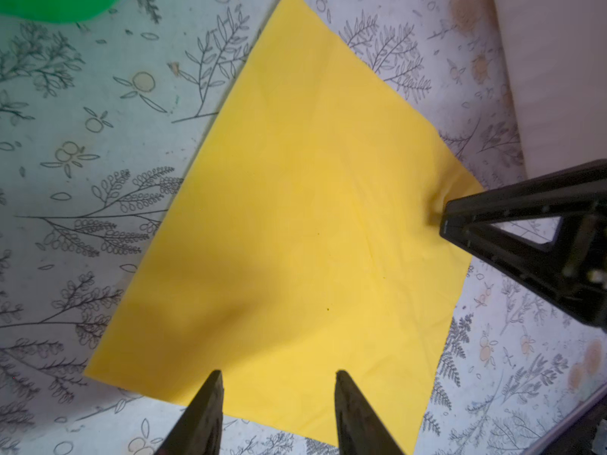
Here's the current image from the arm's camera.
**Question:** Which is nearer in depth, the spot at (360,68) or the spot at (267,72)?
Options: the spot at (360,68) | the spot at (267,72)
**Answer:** the spot at (267,72)

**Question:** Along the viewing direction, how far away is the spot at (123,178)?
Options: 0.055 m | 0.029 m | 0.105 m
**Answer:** 0.105 m

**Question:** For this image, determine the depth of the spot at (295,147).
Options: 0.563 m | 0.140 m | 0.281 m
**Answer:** 0.140 m

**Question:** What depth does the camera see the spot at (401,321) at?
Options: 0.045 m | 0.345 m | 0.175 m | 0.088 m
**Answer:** 0.175 m

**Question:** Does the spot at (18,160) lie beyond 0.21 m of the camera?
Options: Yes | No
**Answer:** No

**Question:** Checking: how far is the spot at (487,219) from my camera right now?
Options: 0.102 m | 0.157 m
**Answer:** 0.157 m

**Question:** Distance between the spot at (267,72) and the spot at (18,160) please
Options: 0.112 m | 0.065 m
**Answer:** 0.112 m

